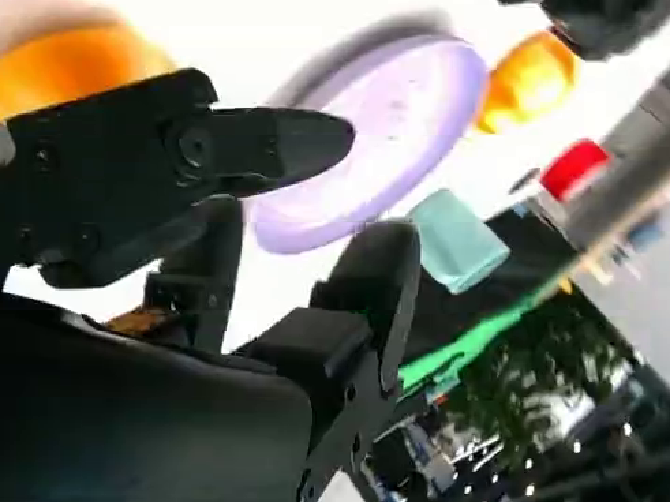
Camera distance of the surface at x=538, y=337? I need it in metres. 3.672 m
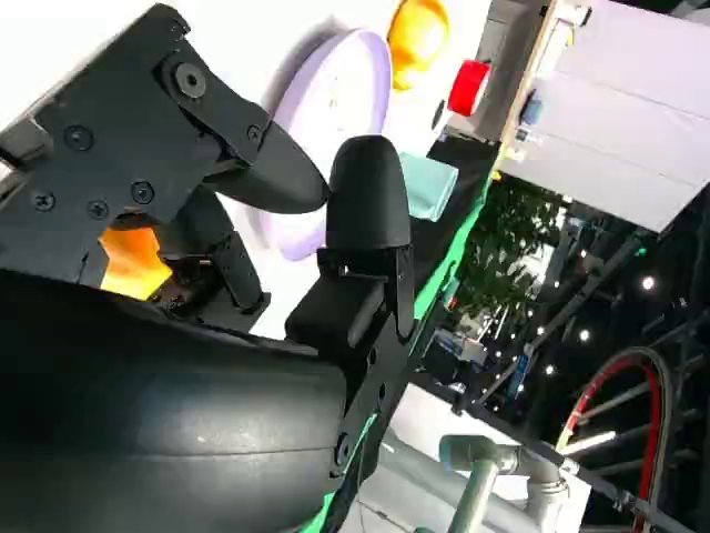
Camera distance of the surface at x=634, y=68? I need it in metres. 1.920 m
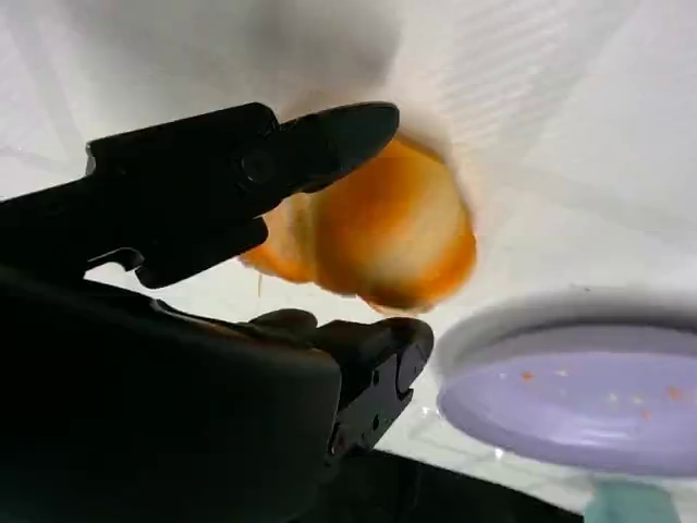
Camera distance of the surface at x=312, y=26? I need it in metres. 0.133 m
